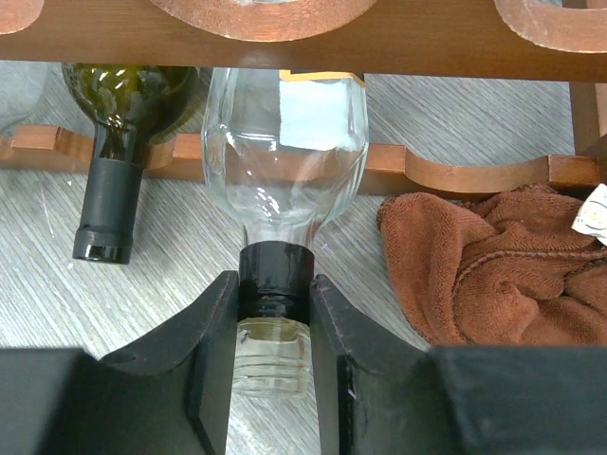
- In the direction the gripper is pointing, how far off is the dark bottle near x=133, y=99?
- Approx. 11.4 cm.
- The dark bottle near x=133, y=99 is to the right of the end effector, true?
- no
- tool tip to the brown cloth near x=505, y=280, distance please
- It's 11.4 cm.
